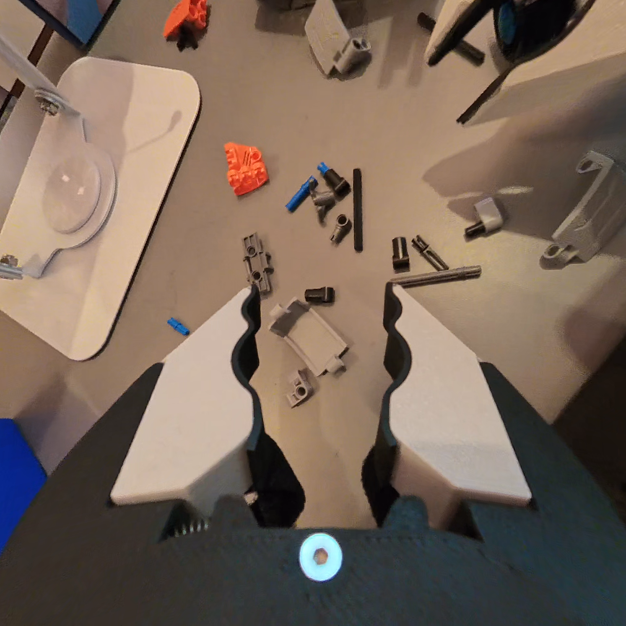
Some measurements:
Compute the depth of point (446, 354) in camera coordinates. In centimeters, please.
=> Point (446, 354) sits about 9.3 centimeters away.
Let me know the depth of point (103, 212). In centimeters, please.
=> I'd estimate 25.8 centimeters.
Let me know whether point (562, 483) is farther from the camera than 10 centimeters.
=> no
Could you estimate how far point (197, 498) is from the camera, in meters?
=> About 0.063 meters from the camera.
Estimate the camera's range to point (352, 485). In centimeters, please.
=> Estimated at 17.1 centimeters.
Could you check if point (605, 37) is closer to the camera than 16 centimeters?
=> yes
